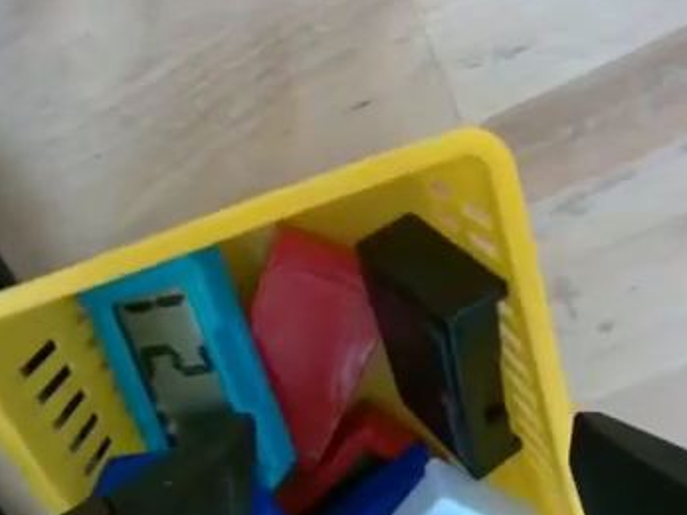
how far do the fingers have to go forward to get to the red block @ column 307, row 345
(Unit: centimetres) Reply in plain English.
Roughly 5.1 centimeters ahead of the tips.
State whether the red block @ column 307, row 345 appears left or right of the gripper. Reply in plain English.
From what I can see, left.
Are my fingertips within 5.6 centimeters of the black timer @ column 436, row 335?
yes
